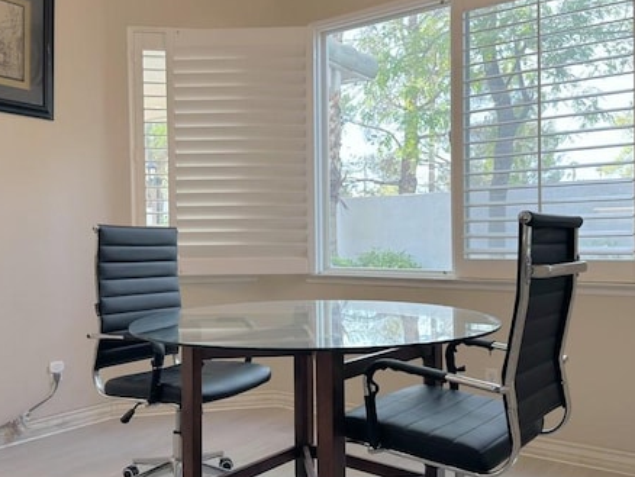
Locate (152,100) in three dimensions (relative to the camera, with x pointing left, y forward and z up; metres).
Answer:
(0.97, 3.61, 0.81)

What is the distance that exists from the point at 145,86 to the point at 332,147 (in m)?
1.16

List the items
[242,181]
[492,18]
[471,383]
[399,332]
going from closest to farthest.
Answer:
[471,383], [399,332], [492,18], [242,181]

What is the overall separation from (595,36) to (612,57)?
0.13 meters

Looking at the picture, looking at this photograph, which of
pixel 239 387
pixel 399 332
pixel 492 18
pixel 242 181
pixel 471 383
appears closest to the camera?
pixel 471 383

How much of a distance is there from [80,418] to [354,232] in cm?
185

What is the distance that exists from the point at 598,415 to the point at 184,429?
181 cm

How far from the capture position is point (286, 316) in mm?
2252

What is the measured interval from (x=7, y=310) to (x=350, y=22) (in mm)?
2409

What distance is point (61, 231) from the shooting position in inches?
131

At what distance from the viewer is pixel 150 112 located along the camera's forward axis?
3.60m

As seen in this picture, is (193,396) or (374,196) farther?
(374,196)

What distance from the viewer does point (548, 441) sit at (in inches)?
112

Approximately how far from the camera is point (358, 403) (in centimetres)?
337

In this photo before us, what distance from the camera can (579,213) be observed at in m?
2.73

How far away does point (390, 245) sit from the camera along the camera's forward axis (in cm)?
340

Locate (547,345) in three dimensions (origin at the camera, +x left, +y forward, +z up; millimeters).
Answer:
(-636, 1710, -297)

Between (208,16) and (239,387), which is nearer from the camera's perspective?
(239,387)

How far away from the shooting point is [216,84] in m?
3.60

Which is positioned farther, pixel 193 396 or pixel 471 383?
pixel 193 396

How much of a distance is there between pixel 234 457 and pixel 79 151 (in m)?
1.87

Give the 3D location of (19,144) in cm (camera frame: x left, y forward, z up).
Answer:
(154, 314, 49)

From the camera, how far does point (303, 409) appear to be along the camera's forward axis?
2500 millimetres
